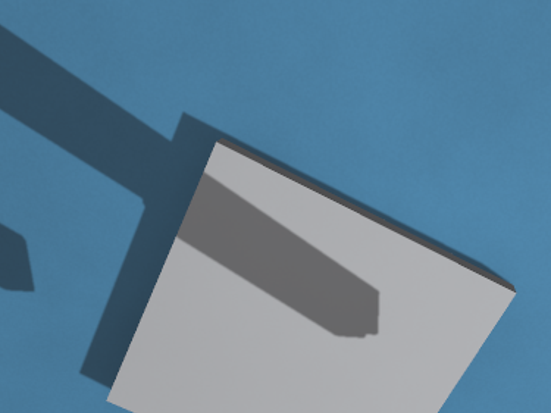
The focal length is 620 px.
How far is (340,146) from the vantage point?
14.7 cm

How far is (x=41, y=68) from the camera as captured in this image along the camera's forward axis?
157 mm

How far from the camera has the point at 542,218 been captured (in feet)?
0.463

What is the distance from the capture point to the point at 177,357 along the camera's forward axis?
0.556ft

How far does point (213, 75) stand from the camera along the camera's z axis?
149 mm

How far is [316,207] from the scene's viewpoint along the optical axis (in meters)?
0.148

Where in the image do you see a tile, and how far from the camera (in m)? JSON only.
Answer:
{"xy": [303, 331], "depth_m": 0.159}

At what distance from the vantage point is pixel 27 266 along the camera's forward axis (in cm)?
17.5
